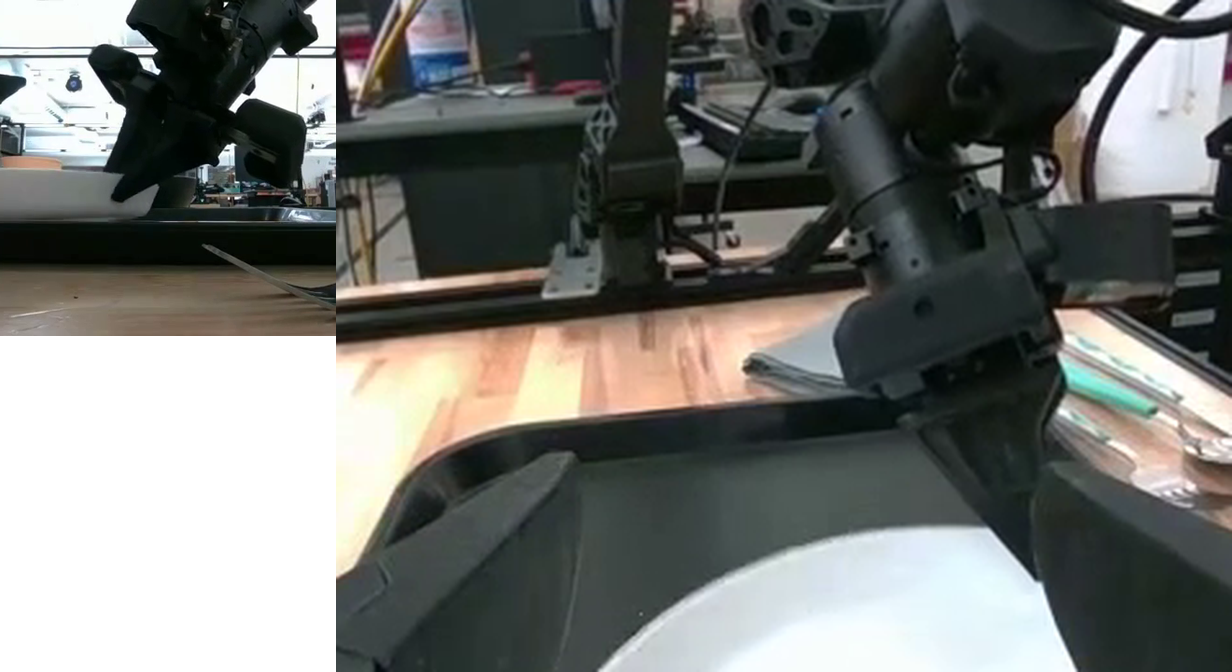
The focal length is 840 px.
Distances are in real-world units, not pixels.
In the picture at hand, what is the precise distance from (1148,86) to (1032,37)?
3564mm

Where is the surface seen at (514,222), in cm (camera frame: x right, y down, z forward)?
(-79.3, -33.2, 240.8)

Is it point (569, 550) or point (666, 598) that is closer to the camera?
point (569, 550)

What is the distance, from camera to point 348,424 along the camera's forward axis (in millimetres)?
551

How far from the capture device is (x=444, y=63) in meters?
1.22

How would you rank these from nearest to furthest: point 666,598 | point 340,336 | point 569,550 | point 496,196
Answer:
point 569,550, point 666,598, point 340,336, point 496,196

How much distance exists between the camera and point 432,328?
2.315ft

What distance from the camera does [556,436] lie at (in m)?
0.49

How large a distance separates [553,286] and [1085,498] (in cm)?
68.2

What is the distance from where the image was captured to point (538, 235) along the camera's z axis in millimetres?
2376

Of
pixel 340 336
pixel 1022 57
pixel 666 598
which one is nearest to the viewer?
pixel 1022 57

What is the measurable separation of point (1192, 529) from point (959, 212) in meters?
0.24

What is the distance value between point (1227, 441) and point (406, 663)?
1.658 feet

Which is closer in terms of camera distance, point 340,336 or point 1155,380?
point 1155,380

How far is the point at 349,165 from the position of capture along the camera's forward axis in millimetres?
993

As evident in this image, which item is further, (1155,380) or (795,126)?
(795,126)

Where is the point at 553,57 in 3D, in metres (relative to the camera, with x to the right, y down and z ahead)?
(-0.329, -0.396, 1.171)

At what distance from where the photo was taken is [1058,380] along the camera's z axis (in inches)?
11.55

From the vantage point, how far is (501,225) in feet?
7.99

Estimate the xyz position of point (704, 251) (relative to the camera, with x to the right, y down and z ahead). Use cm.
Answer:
(-7.4, -7.9, 77.5)

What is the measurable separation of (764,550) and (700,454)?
3.87 inches

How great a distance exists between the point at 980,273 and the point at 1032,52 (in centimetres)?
7.6

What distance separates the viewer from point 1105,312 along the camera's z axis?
2.267ft
